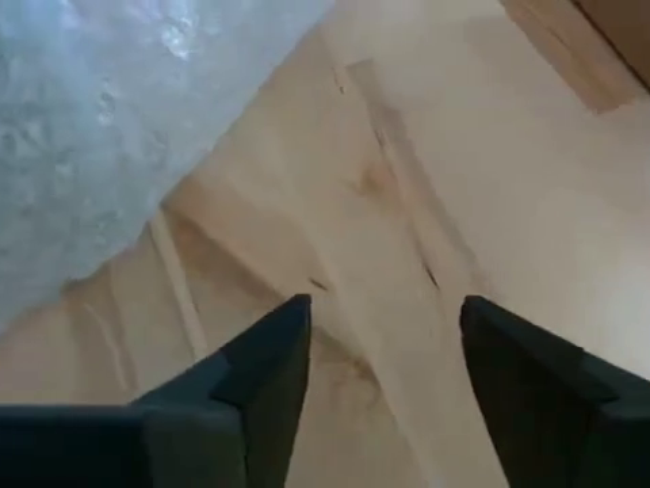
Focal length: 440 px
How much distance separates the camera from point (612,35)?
Around 20.0 centimetres

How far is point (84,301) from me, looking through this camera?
Around 14.5 centimetres

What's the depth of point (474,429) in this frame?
Around 13.3 centimetres

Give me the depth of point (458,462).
Around 12.9 centimetres

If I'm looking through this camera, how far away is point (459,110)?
Around 18.1 centimetres

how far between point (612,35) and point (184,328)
Around 23.0 centimetres

